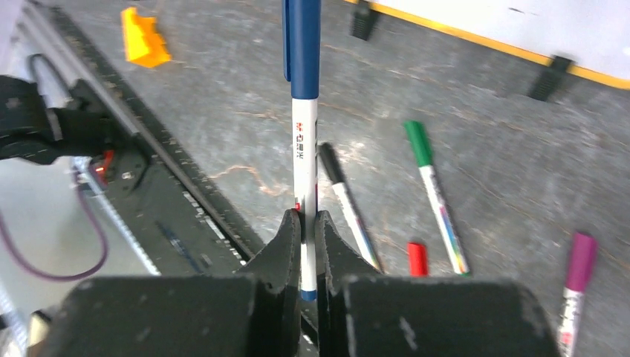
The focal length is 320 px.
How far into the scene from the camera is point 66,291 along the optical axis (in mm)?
531

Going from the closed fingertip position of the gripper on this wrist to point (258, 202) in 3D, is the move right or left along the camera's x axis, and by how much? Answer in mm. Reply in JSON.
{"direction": "left", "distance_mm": 59}

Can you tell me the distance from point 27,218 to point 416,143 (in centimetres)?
68.2

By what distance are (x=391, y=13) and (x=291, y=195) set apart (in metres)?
0.193

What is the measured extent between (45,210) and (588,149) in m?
0.736

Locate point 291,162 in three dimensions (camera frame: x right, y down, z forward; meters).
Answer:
(-0.023, -0.018, 0.337)

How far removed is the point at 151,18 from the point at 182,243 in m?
0.294

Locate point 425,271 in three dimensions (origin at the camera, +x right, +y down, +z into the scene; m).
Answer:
(0.097, 0.080, 0.278)

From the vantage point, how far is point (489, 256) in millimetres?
261

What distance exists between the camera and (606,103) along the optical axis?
22.6 centimetres

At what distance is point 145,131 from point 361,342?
469 mm

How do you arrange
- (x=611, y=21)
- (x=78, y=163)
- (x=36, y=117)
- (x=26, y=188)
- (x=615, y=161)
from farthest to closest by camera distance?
(x=26, y=188) → (x=78, y=163) → (x=36, y=117) → (x=615, y=161) → (x=611, y=21)

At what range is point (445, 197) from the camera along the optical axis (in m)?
0.274

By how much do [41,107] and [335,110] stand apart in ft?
1.089

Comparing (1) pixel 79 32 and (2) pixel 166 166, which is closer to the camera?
(2) pixel 166 166

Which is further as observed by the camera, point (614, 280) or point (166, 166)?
point (166, 166)

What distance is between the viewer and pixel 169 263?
414 mm

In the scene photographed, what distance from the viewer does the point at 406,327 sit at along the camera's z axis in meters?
0.031

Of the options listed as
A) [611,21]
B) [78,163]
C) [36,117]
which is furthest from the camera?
[78,163]

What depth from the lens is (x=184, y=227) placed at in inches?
15.88

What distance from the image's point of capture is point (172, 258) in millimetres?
412

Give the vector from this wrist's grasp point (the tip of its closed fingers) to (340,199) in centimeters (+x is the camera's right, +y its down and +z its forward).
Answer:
(2.7, 0.2, 15.6)

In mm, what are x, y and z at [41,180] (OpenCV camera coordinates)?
(-469, 1, 549)

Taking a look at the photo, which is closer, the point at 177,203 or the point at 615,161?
the point at 615,161

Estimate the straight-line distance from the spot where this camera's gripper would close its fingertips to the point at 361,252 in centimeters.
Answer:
16.5

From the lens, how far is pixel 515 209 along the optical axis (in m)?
0.252

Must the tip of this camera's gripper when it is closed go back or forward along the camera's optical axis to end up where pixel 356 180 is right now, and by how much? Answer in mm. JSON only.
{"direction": "forward", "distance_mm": 158}
